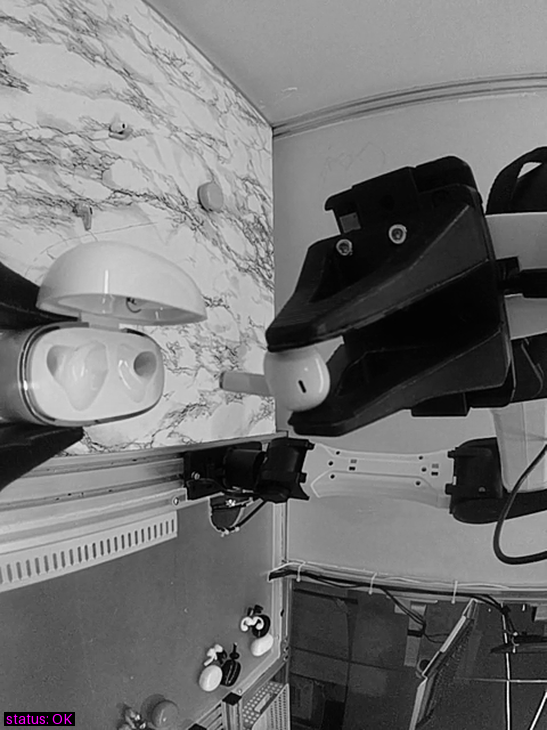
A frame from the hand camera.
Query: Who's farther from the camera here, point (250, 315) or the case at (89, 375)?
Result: point (250, 315)
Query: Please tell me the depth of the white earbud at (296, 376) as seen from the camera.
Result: 8.8 centimetres
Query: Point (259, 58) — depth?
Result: 60.5 centimetres
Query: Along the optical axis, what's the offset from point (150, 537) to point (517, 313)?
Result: -31.1 centimetres
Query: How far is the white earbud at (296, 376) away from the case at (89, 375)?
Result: 4.7 centimetres
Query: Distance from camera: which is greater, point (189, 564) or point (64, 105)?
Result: point (189, 564)
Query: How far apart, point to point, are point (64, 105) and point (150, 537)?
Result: 53.6 centimetres
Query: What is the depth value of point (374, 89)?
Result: 68.1 centimetres
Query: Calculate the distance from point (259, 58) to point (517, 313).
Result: 78.4 centimetres
